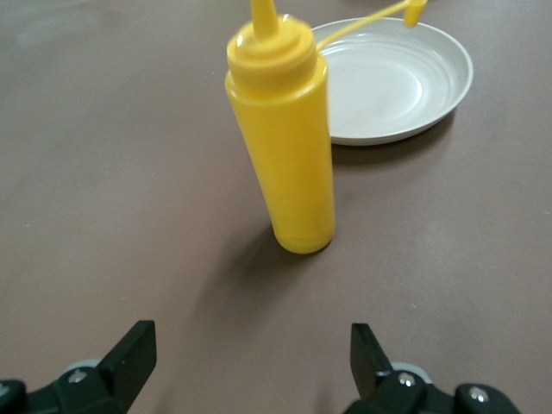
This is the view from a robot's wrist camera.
- Camera frame vertical offset sign from the gripper's centerline for the bottle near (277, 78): up
- forward distance from the fingertips along the approach axis to the plate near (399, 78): 7.5 inches
- hand-cam up/down offset from the gripper's centerline to the plate: 6.7 inches up
- the bottle lateral offset from jaws: 0.4 inches right
- the plate sideways distance from gripper: 5.3 inches right
